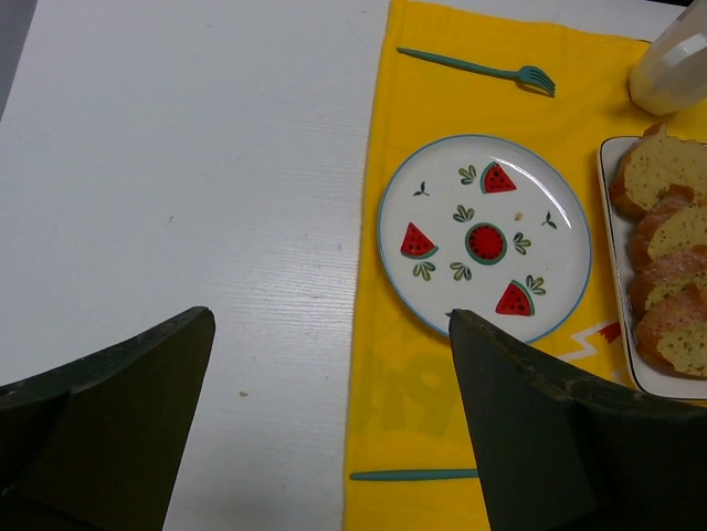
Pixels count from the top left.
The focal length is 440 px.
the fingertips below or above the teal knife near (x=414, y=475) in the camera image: above
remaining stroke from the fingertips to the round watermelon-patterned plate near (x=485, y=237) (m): 0.20
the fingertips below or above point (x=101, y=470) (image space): above
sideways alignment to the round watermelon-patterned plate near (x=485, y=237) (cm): right: 14
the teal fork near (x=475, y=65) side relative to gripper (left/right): right
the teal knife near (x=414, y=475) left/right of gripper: right
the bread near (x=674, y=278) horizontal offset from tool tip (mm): right: 286
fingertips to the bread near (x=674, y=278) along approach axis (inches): 6
